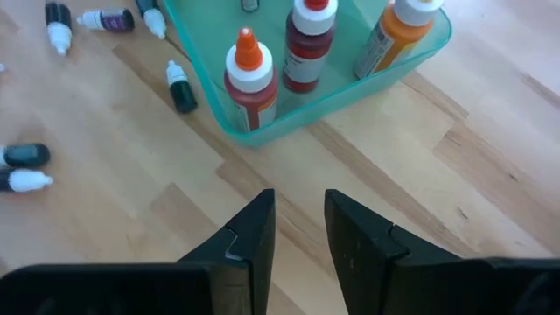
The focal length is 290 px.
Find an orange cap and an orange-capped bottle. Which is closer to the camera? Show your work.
Orange cap: pixel (248, 52), depth ≈ 15.1 cm
Orange-capped bottle: pixel (405, 23), depth ≈ 19.0 cm
Comparison: 15.1 < 19.0
Closer: orange cap
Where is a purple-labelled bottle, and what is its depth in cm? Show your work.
Position in the image: (114, 20)
Opposite edges: (77, 20), (133, 20)
Apparent size = 133 - 77 = 56 px
Physical size ≈ 5.1 cm
Distance from the camera = focal length * physical size / apparent size = 290 * 5.1 / 56 = 26.4 cm
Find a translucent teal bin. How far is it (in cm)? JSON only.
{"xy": [208, 20], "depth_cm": 27.8}
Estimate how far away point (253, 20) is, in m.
0.280
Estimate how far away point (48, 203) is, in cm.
23.5
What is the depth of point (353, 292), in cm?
8.3
